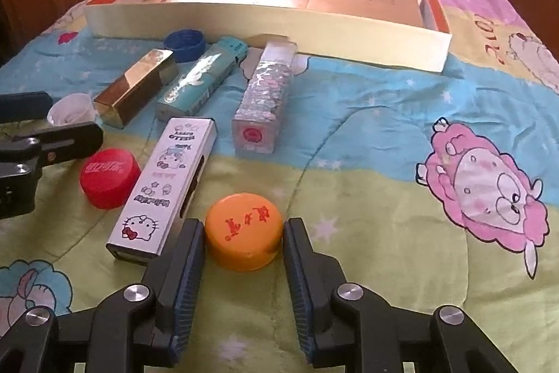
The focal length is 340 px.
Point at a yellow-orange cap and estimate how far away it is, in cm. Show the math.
Position in the image: (242, 227)
Edge pixels: (243, 192), (243, 271)
Size in pixels = 271 - 192 = 79 px
Physical size ≈ 3.0 cm
Distance = focal length · physical size / size in pixels = 340 · 3.0 / 79 = 12.9 cm
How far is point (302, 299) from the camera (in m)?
0.078
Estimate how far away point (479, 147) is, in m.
0.152
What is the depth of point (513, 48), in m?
0.232
